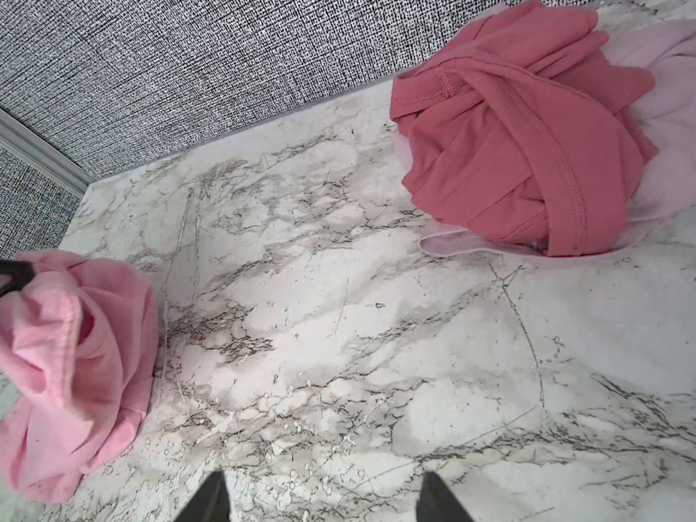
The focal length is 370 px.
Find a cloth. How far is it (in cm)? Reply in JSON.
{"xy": [69, 335], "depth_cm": 29.2}
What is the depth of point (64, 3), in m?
0.483
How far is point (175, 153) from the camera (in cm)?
62.7
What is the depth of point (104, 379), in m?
0.345
